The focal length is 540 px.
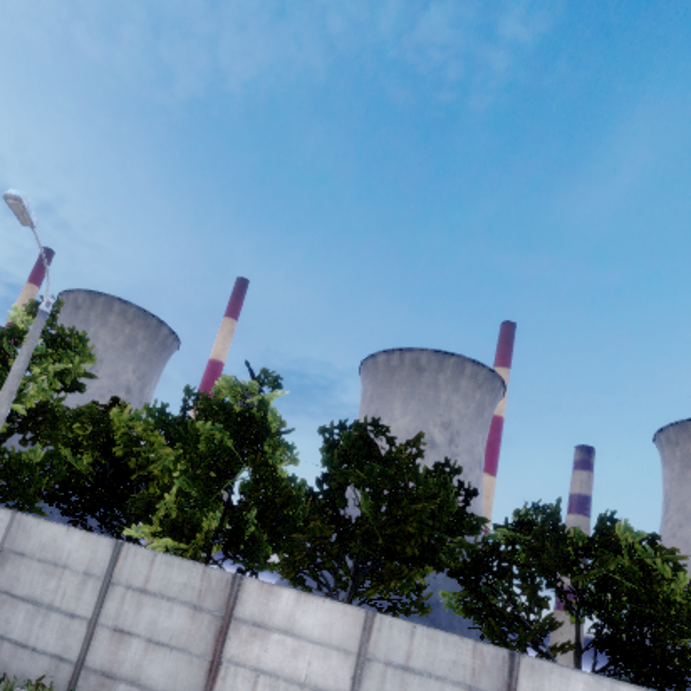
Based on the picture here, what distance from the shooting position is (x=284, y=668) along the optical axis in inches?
421

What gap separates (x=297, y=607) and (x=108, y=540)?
481 cm

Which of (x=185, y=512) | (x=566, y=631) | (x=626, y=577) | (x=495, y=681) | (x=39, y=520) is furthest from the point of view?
(x=566, y=631)

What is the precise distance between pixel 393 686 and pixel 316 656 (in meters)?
1.69

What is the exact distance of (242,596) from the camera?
11342 mm

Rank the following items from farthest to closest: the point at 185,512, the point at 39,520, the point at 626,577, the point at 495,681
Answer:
the point at 626,577 > the point at 185,512 > the point at 39,520 > the point at 495,681

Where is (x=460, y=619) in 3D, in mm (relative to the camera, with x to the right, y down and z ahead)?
(14292, 35297, 66751)

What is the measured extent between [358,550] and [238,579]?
454 centimetres

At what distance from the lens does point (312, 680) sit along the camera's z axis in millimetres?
10590

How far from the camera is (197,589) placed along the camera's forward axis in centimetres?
1128

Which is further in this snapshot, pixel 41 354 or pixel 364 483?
pixel 41 354

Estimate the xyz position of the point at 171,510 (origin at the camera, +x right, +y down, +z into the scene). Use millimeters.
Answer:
(-5250, 5014, 15026)

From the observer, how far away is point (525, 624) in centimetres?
1641

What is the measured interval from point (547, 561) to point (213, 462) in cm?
996

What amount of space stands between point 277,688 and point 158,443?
8.55 m

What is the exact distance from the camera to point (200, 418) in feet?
53.7

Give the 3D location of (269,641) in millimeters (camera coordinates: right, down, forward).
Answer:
(-1695, 6556, 10919)

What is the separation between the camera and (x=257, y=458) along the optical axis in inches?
625

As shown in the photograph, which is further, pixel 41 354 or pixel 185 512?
pixel 41 354

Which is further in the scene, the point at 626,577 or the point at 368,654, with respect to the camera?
the point at 626,577

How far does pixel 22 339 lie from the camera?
17868 millimetres

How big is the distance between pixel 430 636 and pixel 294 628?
2.91 metres

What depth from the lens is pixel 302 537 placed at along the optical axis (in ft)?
49.1
